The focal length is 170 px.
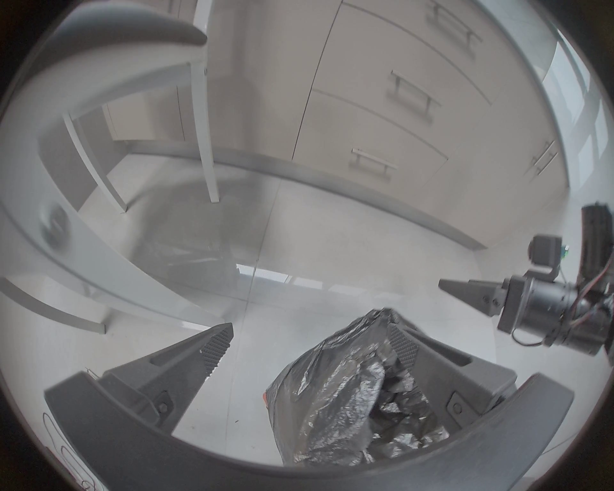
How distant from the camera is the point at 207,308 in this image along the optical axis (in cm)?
33.0

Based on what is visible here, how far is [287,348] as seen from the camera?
33.9cm

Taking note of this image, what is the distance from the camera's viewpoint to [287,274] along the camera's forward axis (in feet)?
1.409

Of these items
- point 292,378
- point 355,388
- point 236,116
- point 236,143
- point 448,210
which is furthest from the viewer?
point 448,210

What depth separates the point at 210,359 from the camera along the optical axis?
0.067 meters

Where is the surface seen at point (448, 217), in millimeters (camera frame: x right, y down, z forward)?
(624, -125, 587)

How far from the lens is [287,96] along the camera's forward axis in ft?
1.062

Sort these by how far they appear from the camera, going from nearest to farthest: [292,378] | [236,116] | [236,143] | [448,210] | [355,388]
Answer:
1. [355,388]
2. [292,378]
3. [236,116]
4. [236,143]
5. [448,210]

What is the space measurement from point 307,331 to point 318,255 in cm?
21.5

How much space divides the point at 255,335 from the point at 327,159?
52.0 centimetres

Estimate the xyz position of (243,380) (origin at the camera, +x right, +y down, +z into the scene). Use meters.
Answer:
(-0.135, 0.286, 0.277)

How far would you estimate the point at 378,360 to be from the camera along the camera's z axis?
134 mm

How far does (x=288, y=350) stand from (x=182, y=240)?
397mm

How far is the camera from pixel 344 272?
481mm

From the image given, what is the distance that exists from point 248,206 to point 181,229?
0.699 feet

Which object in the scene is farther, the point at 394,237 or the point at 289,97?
the point at 394,237

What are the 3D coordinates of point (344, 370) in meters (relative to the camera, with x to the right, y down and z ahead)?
(0.035, 0.116, 0.129)

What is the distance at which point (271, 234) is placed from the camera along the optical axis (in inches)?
18.69

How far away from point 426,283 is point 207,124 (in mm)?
849

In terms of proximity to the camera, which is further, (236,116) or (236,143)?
(236,143)

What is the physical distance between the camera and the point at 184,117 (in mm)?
350

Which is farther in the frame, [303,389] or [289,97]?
[289,97]

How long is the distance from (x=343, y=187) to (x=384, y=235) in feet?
0.809
